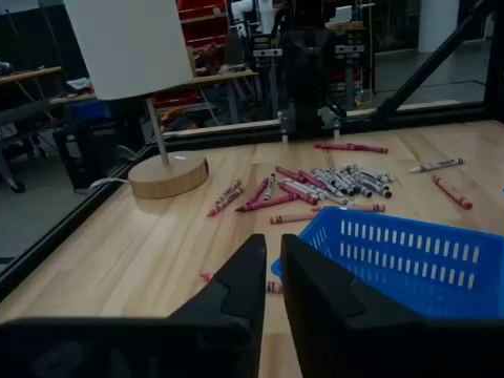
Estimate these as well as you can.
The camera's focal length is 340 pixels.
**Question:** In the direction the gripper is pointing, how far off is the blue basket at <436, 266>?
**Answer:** 6.4 inches

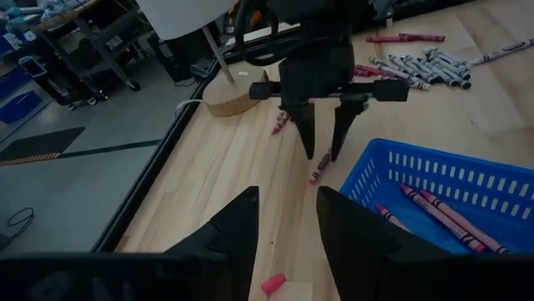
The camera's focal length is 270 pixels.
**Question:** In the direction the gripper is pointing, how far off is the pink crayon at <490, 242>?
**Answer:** 3.5 inches

